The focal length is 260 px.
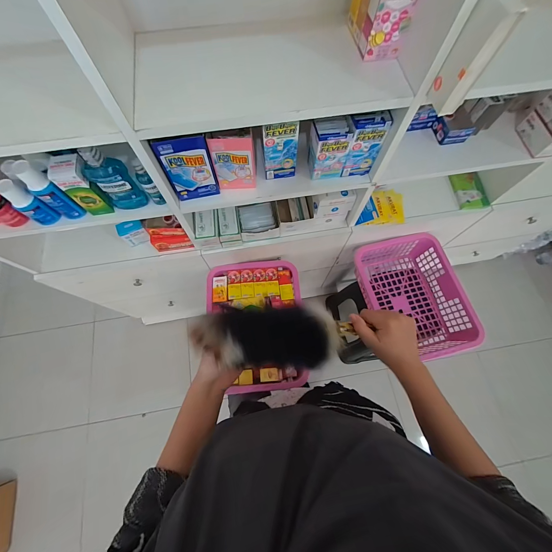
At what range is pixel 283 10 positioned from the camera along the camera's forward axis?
1.655ft

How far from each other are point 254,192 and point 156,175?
22.9 centimetres

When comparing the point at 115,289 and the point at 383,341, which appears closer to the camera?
the point at 383,341

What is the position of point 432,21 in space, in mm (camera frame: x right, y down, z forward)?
(232, -376, 390)

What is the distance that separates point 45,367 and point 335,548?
1.64 m

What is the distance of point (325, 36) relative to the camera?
51.3 cm

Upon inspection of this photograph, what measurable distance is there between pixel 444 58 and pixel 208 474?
0.62m

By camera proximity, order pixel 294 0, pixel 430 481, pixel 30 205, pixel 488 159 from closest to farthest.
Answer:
1. pixel 430 481
2. pixel 294 0
3. pixel 30 205
4. pixel 488 159

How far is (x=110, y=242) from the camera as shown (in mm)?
979

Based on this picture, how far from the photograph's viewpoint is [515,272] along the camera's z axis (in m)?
1.50

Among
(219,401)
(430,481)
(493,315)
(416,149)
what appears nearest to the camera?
(430,481)

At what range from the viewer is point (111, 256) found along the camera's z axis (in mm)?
1000

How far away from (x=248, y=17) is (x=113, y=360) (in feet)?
4.81

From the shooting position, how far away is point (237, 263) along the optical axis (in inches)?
36.74

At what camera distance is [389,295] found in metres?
1.01

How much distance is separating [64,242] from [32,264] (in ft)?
0.37

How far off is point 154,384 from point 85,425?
346 mm

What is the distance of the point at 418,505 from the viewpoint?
206 mm

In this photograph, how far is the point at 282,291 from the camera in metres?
0.89

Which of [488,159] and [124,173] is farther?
[488,159]

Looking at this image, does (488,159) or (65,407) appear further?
(65,407)

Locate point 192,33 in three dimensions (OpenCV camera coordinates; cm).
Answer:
(-16.6, -48.4, 52.5)

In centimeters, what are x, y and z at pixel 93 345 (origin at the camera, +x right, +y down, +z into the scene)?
(-92.6, 35.6, 134.0)
